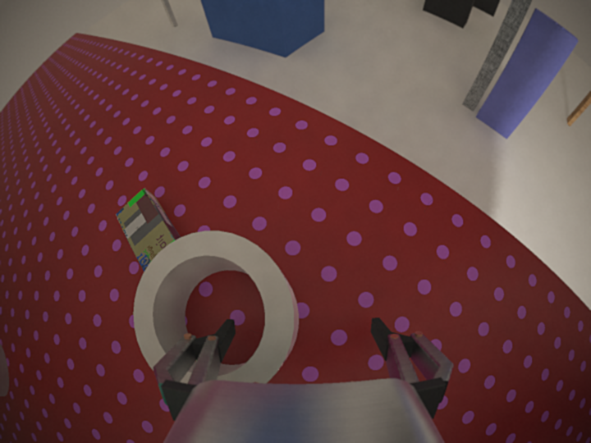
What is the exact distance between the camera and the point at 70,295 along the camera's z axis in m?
0.203

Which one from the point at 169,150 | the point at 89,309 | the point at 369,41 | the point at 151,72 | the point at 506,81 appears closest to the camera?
the point at 89,309

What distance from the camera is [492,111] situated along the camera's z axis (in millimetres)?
1008

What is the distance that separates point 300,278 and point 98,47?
691mm

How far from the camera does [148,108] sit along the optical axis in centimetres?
28.7

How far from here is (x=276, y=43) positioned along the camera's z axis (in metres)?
1.265

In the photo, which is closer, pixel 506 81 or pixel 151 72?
pixel 151 72

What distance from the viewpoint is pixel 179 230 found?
8.70 inches

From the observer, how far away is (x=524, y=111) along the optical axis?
2.798 ft

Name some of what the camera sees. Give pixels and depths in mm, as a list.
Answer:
- box (146,226): 199 mm

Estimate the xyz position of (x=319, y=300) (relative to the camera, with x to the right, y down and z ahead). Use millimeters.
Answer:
(18, 59, 192)

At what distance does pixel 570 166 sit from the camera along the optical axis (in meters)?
0.976

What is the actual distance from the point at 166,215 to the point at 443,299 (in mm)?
251

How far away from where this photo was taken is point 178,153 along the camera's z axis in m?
0.253

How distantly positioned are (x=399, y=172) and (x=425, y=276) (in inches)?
3.76

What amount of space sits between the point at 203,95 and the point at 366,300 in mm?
285

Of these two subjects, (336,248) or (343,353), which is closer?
(343,353)

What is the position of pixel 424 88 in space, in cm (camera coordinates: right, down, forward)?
(70.4, -72.6, 119.8)
